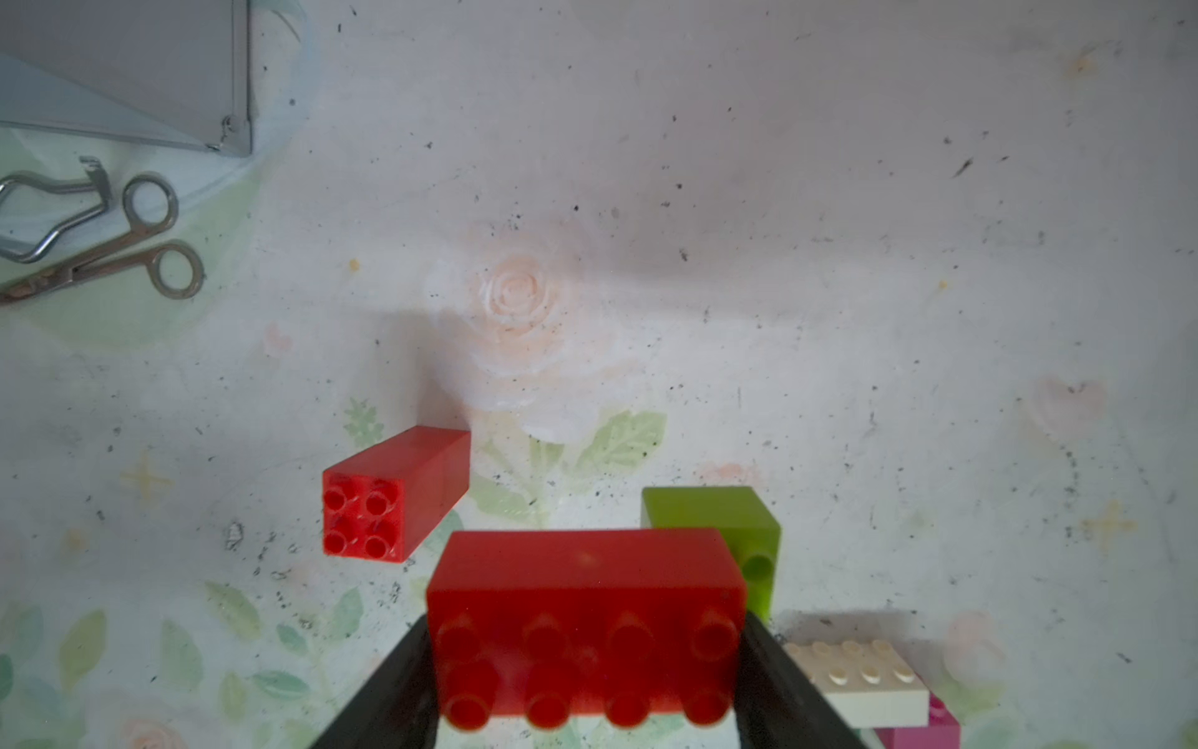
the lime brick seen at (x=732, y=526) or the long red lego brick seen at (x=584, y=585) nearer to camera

Comparing how far the lime brick seen at (x=732, y=526) and the long red lego brick seen at (x=584, y=585) are from the camera, the nearer is the long red lego brick.

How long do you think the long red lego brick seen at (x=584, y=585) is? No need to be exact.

The object referred to as the long red lego brick seen at (x=584, y=585) is roughly 62 mm long.

